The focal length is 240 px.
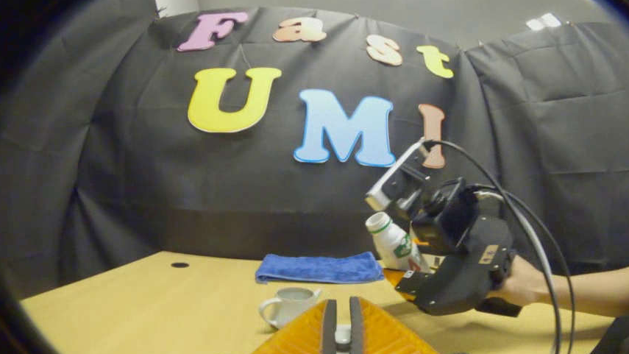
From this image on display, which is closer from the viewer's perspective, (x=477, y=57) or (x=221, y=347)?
(x=221, y=347)

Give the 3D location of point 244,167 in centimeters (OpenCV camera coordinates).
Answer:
(-24.0, -4.0, 78.1)

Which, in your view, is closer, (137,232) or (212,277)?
(212,277)

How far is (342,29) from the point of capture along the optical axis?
0.989 meters

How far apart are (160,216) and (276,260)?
1.516 feet

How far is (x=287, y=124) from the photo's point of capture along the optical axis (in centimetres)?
83.5

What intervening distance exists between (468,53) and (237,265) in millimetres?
1755

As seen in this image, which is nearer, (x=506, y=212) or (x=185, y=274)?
(x=185, y=274)

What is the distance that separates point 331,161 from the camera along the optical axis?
82.8cm

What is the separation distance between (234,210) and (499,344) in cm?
80.5

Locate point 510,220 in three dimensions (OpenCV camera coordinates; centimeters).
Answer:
(77.2, 17.6, 67.3)

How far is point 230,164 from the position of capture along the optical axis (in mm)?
774

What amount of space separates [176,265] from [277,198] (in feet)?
1.394

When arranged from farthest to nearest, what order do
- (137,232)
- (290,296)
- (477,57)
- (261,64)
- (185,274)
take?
(477,57), (261,64), (137,232), (185,274), (290,296)

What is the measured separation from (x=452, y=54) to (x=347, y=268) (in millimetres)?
1472

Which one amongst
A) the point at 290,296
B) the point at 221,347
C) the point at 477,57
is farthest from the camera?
the point at 477,57

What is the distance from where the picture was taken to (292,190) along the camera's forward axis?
79.2cm

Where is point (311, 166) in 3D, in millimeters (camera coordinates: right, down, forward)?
(-11, -41, 816)

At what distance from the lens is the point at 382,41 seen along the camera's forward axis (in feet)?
3.310

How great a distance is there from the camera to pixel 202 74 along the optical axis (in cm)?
81.3

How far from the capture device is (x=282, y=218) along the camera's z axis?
0.774 m

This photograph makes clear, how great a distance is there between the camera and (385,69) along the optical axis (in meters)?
0.959

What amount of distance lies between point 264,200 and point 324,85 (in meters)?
0.561
